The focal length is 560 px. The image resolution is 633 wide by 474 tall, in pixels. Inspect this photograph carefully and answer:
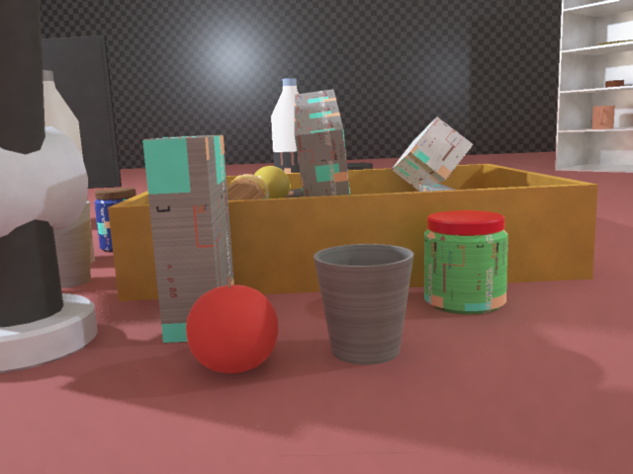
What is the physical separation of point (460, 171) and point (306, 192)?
46.1cm

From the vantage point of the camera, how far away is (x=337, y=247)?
1.751ft

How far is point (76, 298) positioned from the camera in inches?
23.46

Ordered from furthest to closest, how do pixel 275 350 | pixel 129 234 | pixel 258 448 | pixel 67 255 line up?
pixel 67 255 > pixel 129 234 > pixel 275 350 > pixel 258 448

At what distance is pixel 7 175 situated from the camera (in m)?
0.480

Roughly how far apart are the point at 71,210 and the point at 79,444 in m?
0.261

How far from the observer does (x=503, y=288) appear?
23.94 inches

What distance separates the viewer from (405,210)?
690 millimetres

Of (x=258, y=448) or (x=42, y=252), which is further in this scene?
(x=42, y=252)

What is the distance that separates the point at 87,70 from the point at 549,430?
110.6 centimetres

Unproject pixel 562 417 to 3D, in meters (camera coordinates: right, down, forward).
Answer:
(0.170, 0.125, 0.391)

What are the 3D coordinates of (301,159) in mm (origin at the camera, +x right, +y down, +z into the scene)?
(-19, -97, 696)

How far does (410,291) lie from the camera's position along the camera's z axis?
0.692m

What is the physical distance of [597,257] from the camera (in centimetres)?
82.2

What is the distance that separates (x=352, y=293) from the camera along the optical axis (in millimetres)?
466

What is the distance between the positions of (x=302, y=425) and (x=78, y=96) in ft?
3.296

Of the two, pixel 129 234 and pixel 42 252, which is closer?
pixel 42 252

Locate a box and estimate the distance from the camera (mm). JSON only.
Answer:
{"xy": [187, 223], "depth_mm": 531}

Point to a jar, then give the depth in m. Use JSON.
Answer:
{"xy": [466, 262], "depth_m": 0.586}
